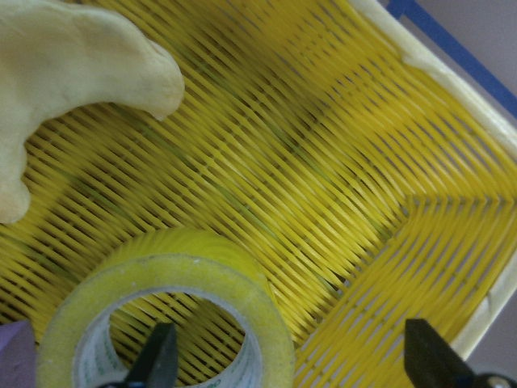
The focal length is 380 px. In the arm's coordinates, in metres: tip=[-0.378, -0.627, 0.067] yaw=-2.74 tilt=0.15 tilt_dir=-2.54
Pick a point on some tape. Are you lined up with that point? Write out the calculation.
Tape: pixel (198, 263)
Going straight down, the gripper lands at: (283, 319)
Gap right in the image ≈ -0.037 m
Gap up in the image ≈ 0.029 m
Image right, in the arm's axes = (cos(yaw), sin(yaw)) = (cos(-2.74), sin(-2.74)) = (-0.920, -0.391)
Image up, in the arm's axes = (-sin(yaw), cos(yaw)) = (0.391, -0.920)
Move = gap right × image right + gap up × image up = -0.037 × (-0.920, -0.391) + 0.029 × (0.391, -0.920) = (0.045, -0.012) m
New position = tip + move = (-0.378, -0.627) + (0.045, -0.012) = (-0.333, -0.639) m
Distance to move = √(0.045² + (-0.012)²) = 0.047 m
Lined up (within 0.02 m)? 0.047 ≥ 0.02, so no
